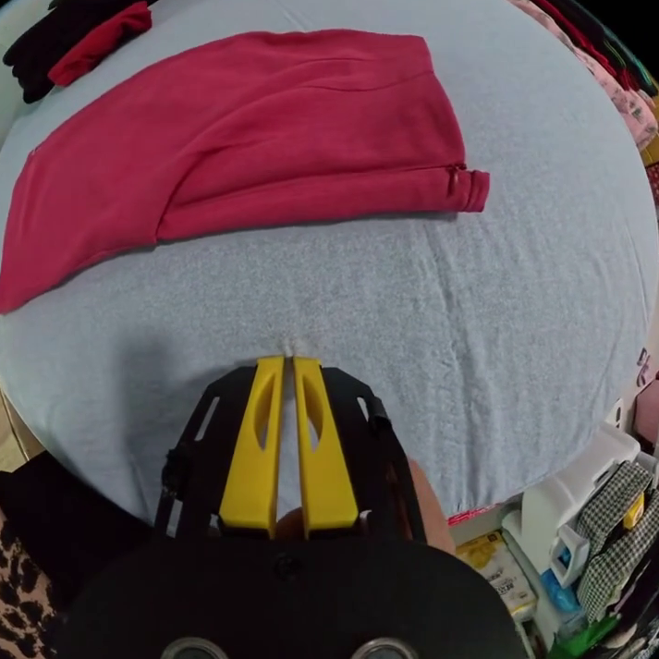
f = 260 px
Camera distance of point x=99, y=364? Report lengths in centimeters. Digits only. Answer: 21.4
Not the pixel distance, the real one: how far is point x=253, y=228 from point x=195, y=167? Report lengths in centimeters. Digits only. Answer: 7.4
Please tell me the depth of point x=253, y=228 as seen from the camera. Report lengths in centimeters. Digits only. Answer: 21.2
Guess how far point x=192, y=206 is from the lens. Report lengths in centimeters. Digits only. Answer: 19.1
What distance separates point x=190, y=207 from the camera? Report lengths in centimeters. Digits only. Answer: 19.1
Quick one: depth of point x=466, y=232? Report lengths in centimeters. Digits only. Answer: 21.1
